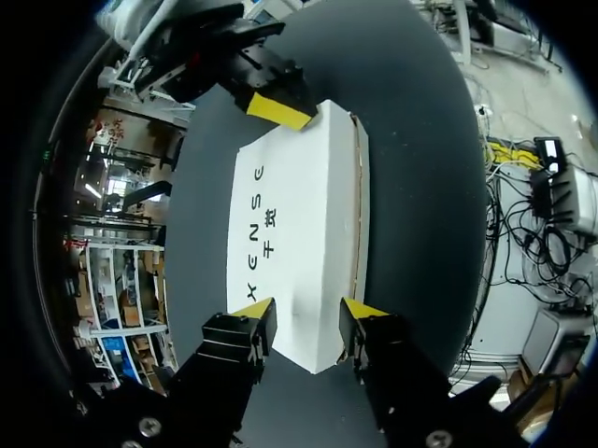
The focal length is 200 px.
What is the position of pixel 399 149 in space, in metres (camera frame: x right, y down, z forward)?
(0.083, -0.073, 0.153)

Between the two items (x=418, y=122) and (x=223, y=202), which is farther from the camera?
(x=223, y=202)

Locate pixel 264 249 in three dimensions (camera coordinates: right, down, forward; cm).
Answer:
(-3.6, 1.6, 16.1)

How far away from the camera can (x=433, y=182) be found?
0.136 metres

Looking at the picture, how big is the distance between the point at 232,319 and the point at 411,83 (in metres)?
0.253

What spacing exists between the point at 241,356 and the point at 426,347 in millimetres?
152

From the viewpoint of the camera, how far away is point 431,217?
136 millimetres

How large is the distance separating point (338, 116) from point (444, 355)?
0.720 feet

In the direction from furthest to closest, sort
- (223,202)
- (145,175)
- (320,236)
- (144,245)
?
(145,175) > (144,245) > (223,202) > (320,236)

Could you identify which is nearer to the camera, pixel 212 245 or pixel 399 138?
pixel 399 138

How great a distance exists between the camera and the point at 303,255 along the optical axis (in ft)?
0.434

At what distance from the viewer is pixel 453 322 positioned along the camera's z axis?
0.378 feet

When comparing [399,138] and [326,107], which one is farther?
[399,138]

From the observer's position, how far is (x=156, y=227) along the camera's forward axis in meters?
1.975

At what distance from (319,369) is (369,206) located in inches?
5.45

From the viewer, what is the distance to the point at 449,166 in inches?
4.97

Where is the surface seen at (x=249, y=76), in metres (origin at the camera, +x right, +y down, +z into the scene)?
(-0.036, -0.095, 0.089)

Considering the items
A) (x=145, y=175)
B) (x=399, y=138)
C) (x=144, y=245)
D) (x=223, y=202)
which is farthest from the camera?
(x=145, y=175)

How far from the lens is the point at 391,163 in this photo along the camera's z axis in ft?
0.514

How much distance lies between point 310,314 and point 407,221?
0.345ft

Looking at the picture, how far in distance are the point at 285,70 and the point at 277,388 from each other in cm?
35.8

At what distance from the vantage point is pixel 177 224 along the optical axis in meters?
0.451

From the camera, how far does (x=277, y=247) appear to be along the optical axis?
15.1 cm
